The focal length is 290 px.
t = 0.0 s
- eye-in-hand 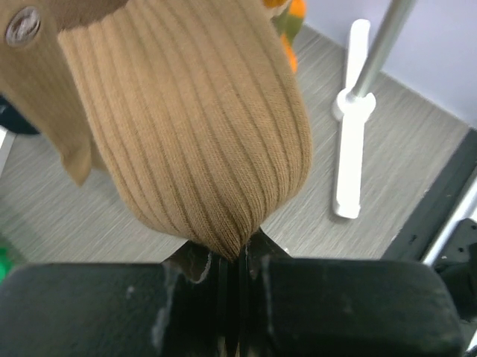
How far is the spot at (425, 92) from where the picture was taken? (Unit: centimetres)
49.5cm
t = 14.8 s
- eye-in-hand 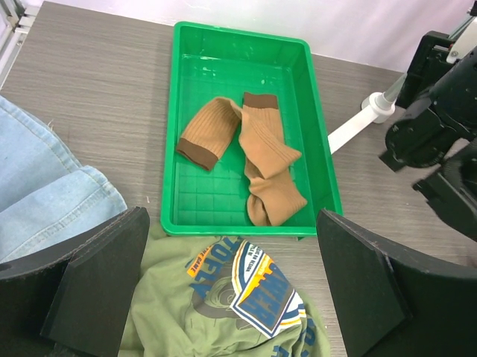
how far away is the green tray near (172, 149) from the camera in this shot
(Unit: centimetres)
39.2cm
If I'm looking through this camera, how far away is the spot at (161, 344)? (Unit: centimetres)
31.2cm
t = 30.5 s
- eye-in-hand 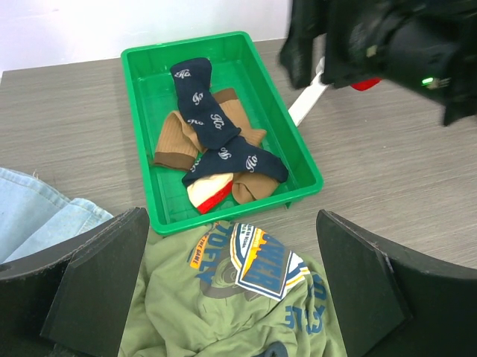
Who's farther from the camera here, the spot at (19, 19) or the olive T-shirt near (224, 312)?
the spot at (19, 19)
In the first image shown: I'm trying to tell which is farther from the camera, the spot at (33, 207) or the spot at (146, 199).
the spot at (33, 207)
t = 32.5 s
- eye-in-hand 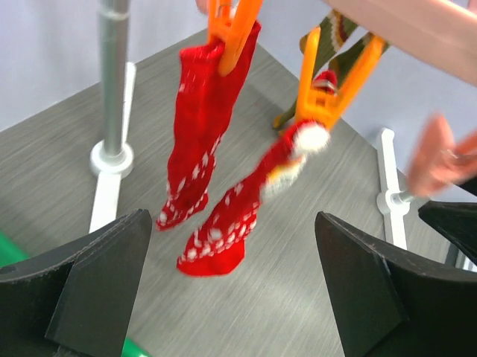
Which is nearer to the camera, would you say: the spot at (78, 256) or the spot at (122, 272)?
the spot at (78, 256)
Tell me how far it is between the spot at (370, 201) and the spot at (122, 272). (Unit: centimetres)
57.0cm
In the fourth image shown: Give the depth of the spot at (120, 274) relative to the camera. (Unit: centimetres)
10.8cm
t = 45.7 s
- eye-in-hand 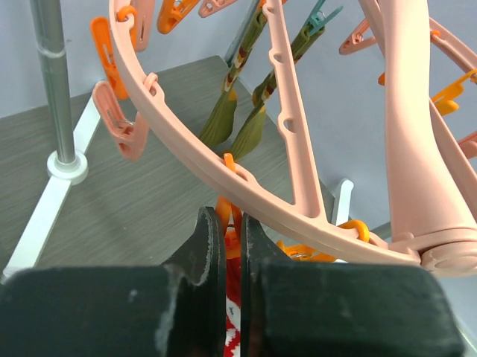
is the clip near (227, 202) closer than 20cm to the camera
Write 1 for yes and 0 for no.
1
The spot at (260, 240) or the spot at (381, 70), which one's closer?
the spot at (260, 240)
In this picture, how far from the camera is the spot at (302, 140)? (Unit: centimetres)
13.7cm
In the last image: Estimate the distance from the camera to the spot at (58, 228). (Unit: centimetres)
44.0cm
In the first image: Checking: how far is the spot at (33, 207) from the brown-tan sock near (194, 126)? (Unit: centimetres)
41.0cm
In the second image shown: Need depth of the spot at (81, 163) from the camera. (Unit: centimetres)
41.8cm
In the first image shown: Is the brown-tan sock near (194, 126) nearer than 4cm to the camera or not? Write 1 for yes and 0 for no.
0
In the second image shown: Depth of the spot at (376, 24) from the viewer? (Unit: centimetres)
56.0cm
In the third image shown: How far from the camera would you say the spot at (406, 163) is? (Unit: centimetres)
51.5cm
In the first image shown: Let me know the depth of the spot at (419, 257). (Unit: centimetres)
38.2cm
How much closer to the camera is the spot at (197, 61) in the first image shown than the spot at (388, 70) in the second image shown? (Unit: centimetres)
57.5cm
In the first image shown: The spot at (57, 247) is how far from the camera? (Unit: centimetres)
37.0cm
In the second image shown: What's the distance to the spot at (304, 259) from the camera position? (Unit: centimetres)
43.2cm
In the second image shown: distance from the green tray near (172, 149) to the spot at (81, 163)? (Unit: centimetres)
14.2cm
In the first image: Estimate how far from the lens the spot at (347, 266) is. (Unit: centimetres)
3.4cm
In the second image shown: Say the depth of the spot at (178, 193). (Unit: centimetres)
43.1cm
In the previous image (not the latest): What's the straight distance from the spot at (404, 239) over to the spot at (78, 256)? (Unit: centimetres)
59.8cm
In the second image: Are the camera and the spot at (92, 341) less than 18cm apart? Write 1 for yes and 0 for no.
1
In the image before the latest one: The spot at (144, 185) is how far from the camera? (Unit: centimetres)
44.3cm
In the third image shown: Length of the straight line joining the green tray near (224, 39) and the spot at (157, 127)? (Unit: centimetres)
22.1cm
